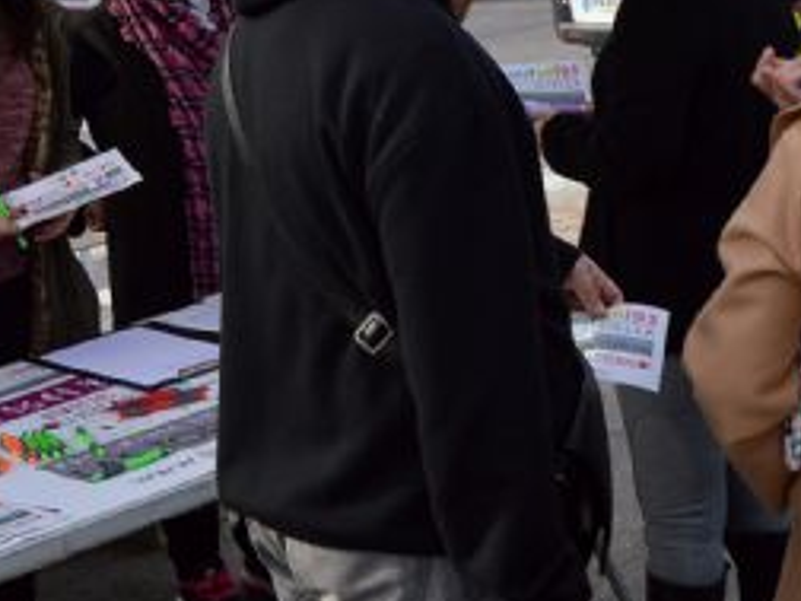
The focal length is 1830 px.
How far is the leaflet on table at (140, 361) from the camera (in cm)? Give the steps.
Endpoints: (43, 359), (217, 345)
Physical size ≈ 36.1 cm
Size in the image = √((217 − 43)² + (359 − 345)²) = 175 px
Depth = focal length × physical size ÷ size in the image = 1830 × 36.1 ÷ 175 = 377.5 cm
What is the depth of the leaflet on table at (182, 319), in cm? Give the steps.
Endpoints: (151, 325), (221, 298)
Physical size ≈ 16.7 cm
Size in the image = √((221 − 151)² + (325 − 298)²) = 75 px
Depth = focal length × physical size ÷ size in the image = 1830 × 16.7 ÷ 75 = 407.5 cm
